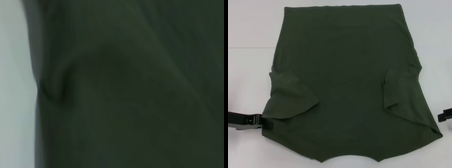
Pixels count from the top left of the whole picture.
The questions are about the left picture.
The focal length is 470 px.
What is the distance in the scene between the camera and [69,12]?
0.221m

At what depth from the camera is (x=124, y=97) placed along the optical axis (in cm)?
23.2

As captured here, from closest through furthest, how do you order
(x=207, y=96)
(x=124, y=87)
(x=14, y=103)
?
(x=14, y=103), (x=124, y=87), (x=207, y=96)

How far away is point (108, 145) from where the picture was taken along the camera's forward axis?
0.216 m

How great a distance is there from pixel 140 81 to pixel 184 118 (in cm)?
3.8

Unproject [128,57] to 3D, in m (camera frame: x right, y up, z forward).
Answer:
(0.008, 0.013, 0.238)

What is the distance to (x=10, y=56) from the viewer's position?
208 mm

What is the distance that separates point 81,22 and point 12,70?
4.1cm

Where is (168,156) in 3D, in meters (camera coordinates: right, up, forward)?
(0.029, -0.037, 0.244)

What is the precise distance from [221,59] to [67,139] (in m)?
0.147

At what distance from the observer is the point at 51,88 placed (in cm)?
21.1

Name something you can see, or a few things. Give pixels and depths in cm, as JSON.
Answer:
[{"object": "shirt", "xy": [179, 110], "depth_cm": 26.2}]

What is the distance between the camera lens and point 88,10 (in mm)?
226

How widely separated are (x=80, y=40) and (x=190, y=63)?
0.092 m

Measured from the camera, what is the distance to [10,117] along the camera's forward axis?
0.196 metres

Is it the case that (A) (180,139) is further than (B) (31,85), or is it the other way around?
(A) (180,139)

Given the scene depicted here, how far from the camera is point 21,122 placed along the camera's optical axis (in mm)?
198

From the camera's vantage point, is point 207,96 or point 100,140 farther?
point 207,96
